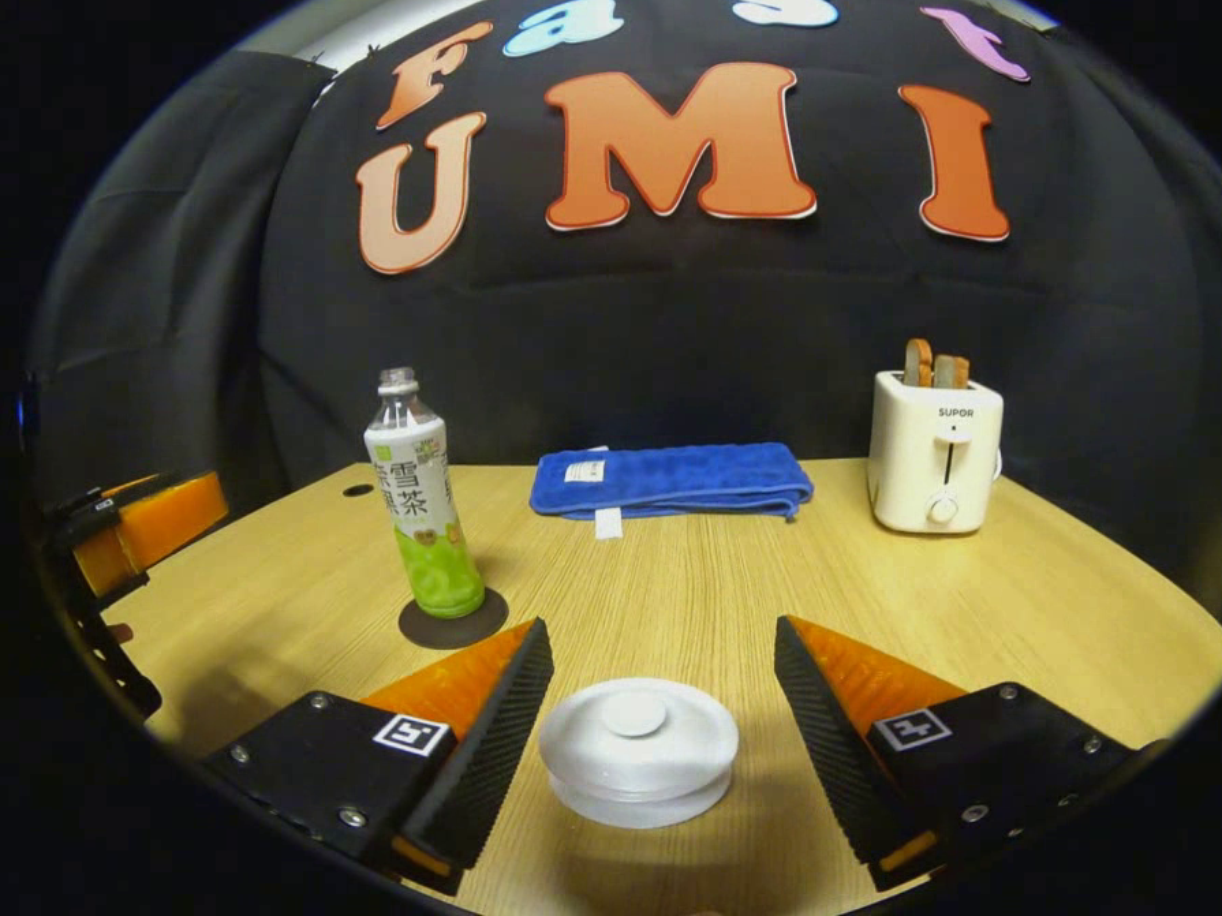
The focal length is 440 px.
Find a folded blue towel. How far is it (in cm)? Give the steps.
Location: (669, 479)
Edge pixels: (534, 483), (810, 479)
Span in the image = √((810 − 534)² + (483 − 479)²) = 276 px
True span ≈ 38.5 cm
Distance from the camera = focal length × true span ÷ span in the image = 440 × 38.5 ÷ 276 = 61.4 cm
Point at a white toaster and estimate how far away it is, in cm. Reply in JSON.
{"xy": [938, 452], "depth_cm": 37.6}
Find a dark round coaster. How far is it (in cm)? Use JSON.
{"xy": [452, 631], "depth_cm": 29.6}
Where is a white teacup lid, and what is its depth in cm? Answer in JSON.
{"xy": [638, 741], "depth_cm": 13.6}
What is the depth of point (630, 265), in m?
0.602
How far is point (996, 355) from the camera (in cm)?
53.9
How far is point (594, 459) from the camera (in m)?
0.674
